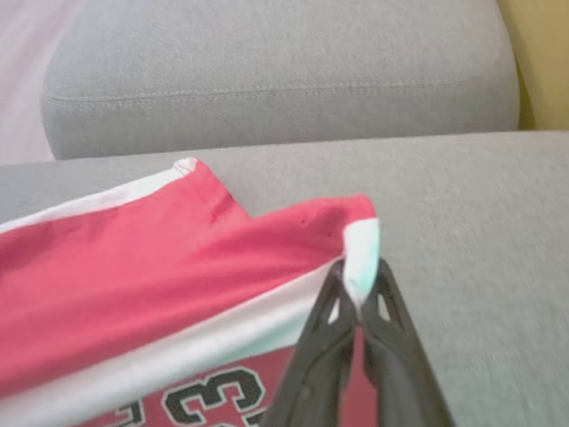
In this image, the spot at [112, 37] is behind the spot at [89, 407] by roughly 37.0 centimeters.
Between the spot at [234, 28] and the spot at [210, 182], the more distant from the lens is the spot at [234, 28].
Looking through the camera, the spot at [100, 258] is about 26.8 centimeters away.
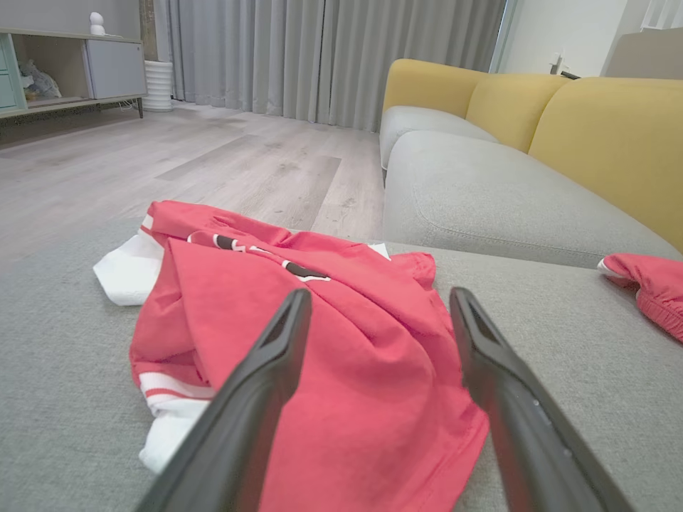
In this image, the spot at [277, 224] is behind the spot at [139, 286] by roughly 104.0 centimeters.
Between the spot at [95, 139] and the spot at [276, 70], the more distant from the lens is the spot at [276, 70].
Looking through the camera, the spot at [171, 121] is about 267.2 centimeters away.
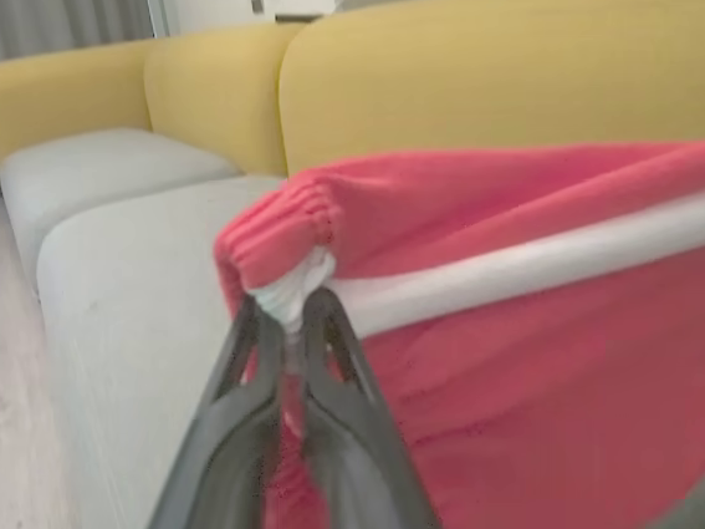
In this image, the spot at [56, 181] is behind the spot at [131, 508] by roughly 107.2 centimeters.
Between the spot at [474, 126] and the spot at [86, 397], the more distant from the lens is the spot at [474, 126].
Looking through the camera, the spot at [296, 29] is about 141.4 centimeters away.
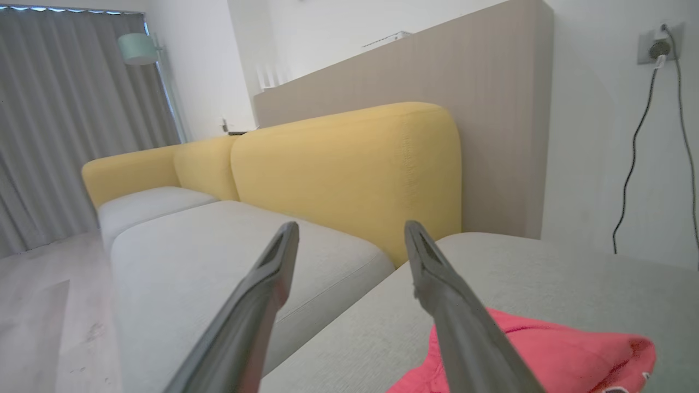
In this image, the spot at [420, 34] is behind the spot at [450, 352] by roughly 76.4 centimeters.
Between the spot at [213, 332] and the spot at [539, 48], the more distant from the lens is the spot at [539, 48].
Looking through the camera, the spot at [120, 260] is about 82.8 centimeters away.
